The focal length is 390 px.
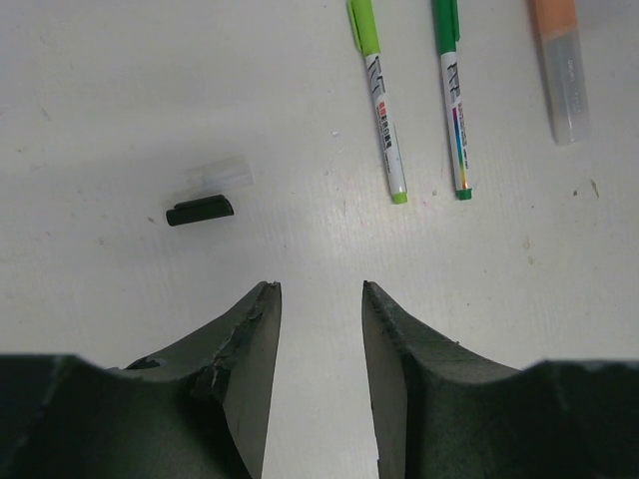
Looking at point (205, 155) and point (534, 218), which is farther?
point (534, 218)

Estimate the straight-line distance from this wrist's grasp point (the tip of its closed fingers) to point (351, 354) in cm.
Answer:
14.8

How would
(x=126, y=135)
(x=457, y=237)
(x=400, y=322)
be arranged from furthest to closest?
1. (x=457, y=237)
2. (x=126, y=135)
3. (x=400, y=322)

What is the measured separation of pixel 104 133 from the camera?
9.76 inches

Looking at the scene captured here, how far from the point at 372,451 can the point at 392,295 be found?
120 millimetres

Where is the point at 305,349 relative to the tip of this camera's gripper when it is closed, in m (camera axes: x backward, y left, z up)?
(-0.128, 0.011, -0.057)

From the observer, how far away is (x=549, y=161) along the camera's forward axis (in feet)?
0.933

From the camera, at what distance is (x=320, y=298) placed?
10.83 inches

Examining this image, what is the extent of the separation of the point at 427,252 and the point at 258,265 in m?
0.121

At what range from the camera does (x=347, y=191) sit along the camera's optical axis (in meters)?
0.270

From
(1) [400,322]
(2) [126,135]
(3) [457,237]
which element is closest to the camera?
(1) [400,322]

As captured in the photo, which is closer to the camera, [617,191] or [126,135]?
[126,135]

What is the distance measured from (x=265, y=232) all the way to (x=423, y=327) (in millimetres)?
182

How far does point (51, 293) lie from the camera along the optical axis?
0.254m

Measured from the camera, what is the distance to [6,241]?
24.8 centimetres

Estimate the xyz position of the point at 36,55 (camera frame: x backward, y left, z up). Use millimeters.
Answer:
(-239, 175, 116)

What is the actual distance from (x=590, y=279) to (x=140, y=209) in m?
0.333

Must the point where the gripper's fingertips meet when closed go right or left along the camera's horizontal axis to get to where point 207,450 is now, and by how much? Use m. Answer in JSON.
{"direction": "left", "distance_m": 0.019}

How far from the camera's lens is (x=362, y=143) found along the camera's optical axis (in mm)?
268

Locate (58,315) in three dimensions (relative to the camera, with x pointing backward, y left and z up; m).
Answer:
(-0.256, 0.173, -0.048)

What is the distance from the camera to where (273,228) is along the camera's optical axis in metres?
0.266

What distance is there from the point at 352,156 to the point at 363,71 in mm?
57

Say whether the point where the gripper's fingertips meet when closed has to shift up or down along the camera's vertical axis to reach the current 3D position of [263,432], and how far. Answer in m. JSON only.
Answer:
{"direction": "down", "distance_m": 0.038}

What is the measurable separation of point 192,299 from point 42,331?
9.9 cm

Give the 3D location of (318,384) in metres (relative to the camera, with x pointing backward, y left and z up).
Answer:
(-0.281, 0.001, -0.102)

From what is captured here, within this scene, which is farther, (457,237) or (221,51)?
(457,237)

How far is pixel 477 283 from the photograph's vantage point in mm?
288
